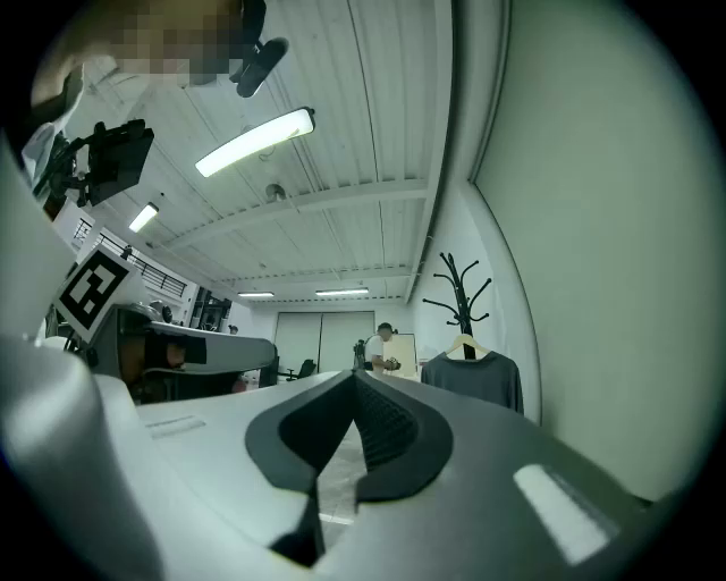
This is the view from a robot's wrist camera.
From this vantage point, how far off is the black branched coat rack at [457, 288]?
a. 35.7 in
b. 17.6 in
a
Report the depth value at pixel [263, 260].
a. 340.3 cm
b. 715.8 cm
a
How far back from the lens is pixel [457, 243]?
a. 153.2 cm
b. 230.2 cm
a
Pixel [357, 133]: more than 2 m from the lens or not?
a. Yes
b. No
b
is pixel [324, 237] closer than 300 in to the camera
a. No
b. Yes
b
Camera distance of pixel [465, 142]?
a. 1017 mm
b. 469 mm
a
